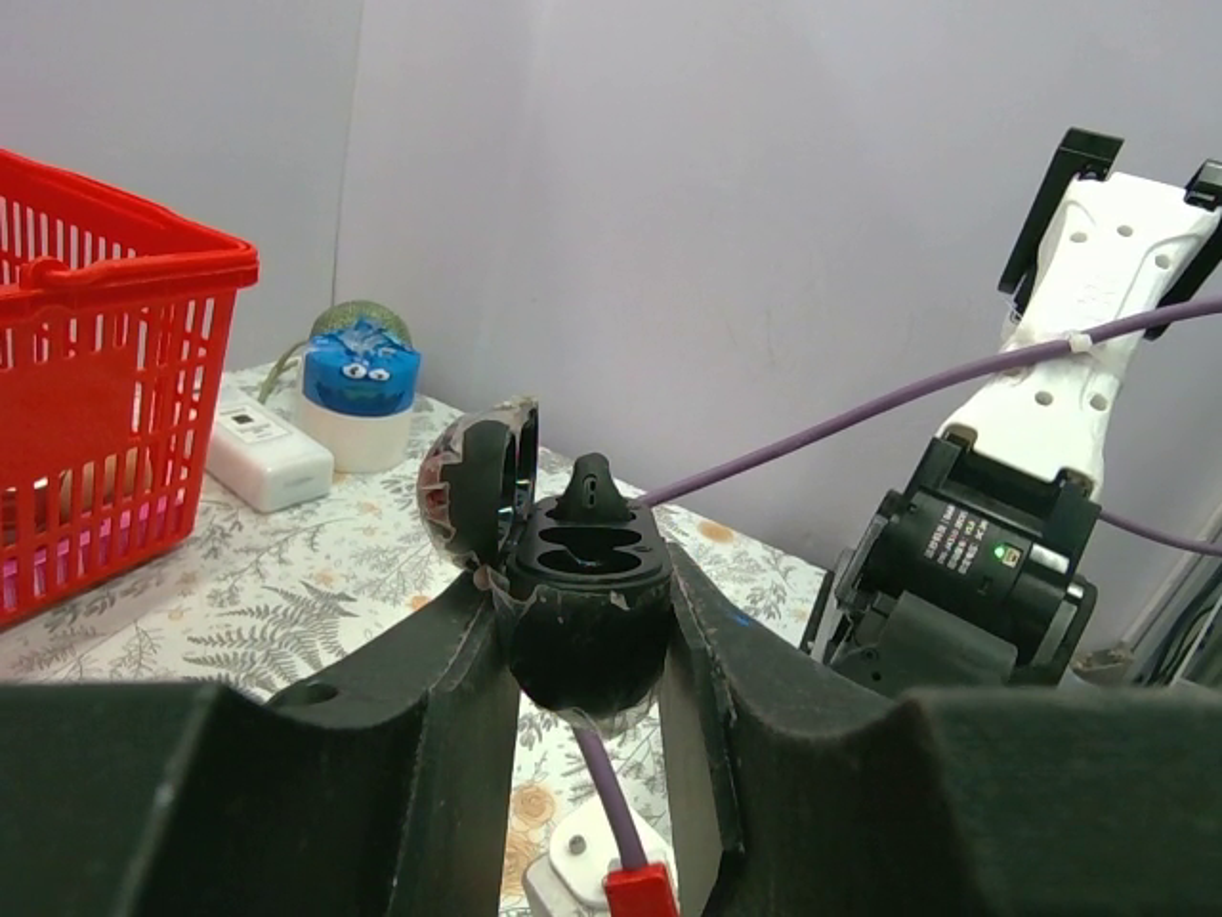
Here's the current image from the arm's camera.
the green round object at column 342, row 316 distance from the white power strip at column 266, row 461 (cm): 22.3
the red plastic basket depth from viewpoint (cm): 42.1
